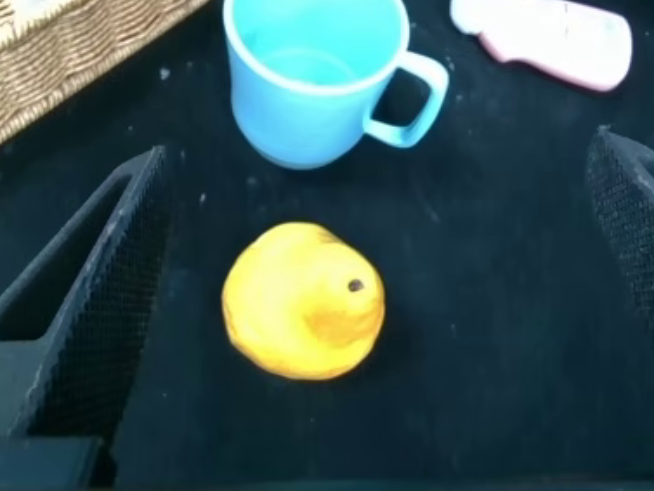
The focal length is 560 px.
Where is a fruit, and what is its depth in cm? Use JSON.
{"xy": [302, 299], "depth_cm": 22.0}
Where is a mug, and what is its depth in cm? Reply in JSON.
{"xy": [313, 54], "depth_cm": 31.5}
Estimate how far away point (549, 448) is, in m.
0.273
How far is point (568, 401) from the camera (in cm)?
28.4
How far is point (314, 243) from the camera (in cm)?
23.7
